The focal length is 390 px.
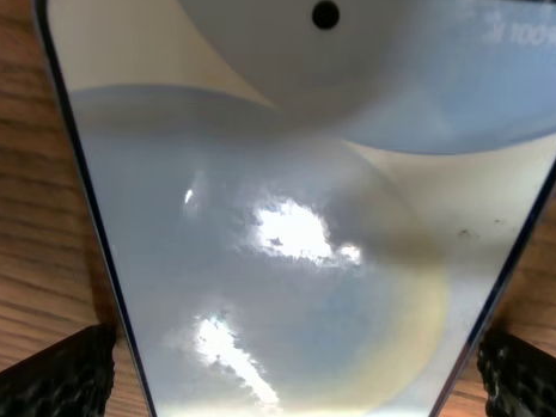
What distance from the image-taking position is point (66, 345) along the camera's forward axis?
82mm

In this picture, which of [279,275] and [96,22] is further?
[279,275]

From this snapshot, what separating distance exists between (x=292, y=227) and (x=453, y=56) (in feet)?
0.126

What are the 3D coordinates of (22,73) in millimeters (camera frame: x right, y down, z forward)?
(-41, -22, 65)

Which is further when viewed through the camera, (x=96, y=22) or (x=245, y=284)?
(x=245, y=284)

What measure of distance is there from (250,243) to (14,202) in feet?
0.156

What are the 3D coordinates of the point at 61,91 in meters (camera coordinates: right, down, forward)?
(-0.035, -0.019, 0.065)

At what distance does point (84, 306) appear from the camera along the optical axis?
0.315ft

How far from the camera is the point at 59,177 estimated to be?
76mm

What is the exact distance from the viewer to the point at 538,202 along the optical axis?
0.220ft

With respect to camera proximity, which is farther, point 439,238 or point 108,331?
point 108,331

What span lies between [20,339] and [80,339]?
0.033 meters

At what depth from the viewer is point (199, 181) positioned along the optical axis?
0.227 feet

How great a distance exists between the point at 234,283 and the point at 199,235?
0.52 inches

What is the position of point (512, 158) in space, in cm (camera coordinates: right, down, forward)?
(3.9, -0.8, 6.2)

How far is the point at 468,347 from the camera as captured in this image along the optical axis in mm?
90

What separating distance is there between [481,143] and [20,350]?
124 millimetres

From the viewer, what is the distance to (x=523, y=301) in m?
0.083

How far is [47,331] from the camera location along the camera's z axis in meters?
0.103

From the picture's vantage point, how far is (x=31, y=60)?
6.3 centimetres
